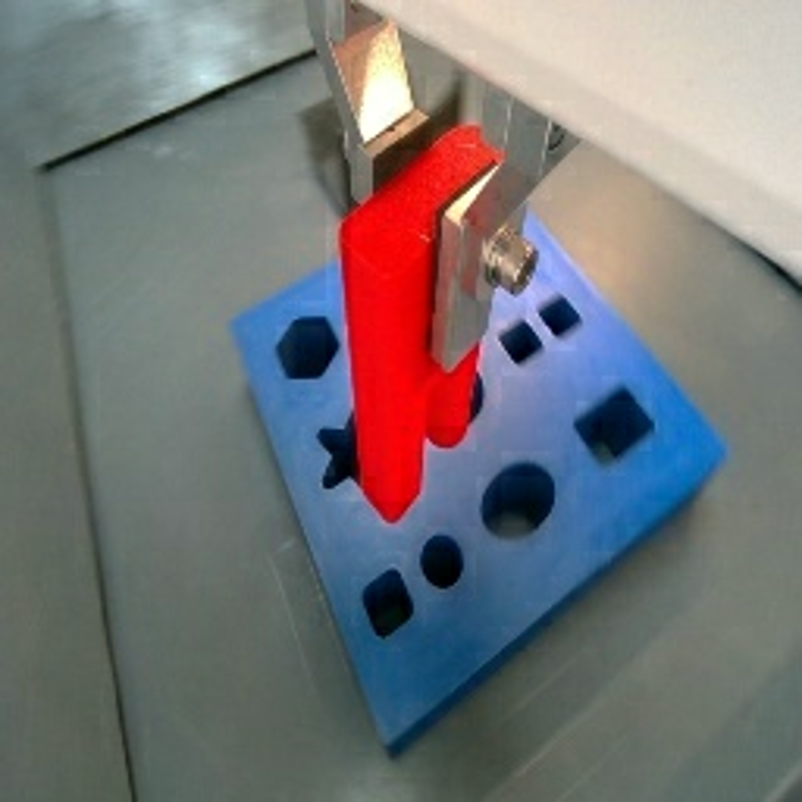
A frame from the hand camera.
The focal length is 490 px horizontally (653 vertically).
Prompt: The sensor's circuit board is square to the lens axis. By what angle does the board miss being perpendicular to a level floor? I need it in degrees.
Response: About 56 degrees.

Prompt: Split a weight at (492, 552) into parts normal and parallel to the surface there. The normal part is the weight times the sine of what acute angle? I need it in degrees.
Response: About 90 degrees.

